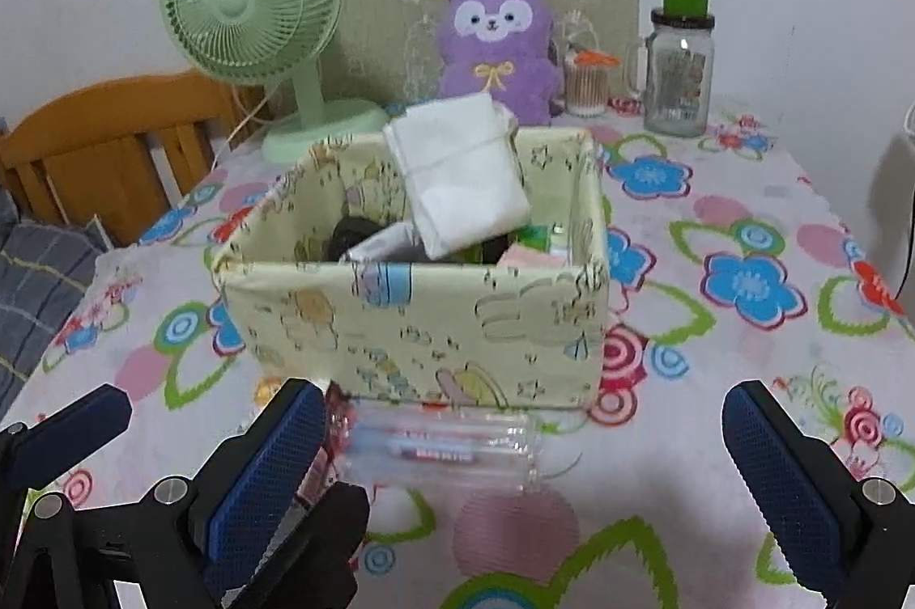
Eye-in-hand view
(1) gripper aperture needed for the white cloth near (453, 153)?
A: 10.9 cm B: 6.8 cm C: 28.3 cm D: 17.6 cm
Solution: B
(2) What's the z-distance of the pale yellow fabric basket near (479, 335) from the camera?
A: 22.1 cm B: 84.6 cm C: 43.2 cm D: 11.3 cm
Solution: A
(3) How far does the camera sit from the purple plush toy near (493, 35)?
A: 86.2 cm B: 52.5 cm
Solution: B
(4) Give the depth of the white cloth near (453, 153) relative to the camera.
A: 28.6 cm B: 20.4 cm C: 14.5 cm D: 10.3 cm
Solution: A
